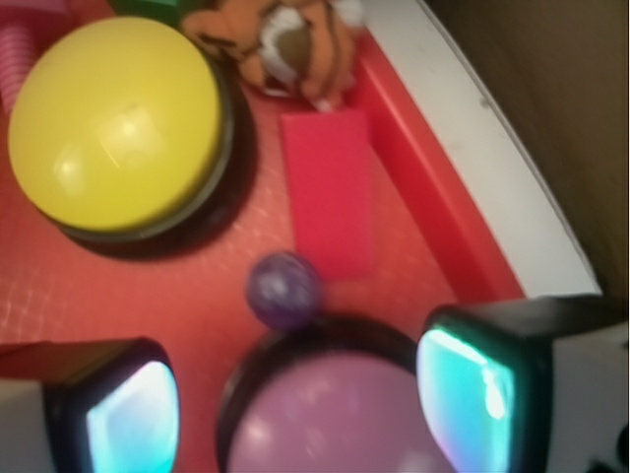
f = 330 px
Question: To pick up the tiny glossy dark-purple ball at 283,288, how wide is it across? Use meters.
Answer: 0.026 m

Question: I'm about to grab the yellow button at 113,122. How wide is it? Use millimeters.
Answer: 69 mm

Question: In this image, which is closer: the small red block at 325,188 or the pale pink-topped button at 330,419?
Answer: The pale pink-topped button

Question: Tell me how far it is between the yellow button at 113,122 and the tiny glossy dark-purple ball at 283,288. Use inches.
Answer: 2.8 in

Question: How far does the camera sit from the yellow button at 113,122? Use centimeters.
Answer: 9.2 cm

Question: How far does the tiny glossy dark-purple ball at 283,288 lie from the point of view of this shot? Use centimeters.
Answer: 10.2 cm

